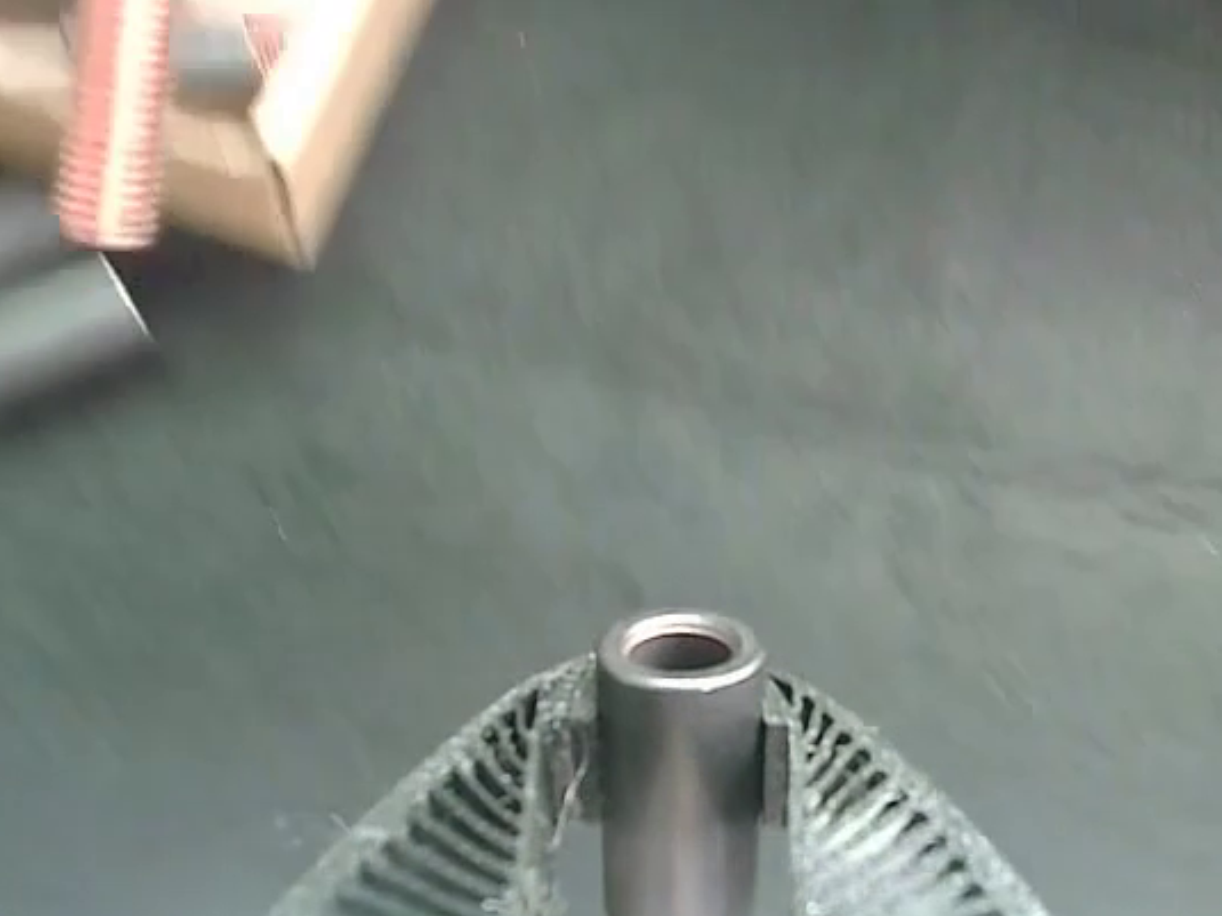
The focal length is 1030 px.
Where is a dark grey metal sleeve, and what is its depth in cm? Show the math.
Location: (668, 898)
Opposite edges: (601, 783), (761, 783)
Size in the image = 761 - 601 = 160 px
Actual size ~ 1.9 cm
Distance from the camera = focal length * actual size / size in the image = 1030 * 1.9 / 160 = 12.2 cm
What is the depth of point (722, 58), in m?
0.29
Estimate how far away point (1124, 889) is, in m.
0.25
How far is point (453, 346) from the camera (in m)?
0.25
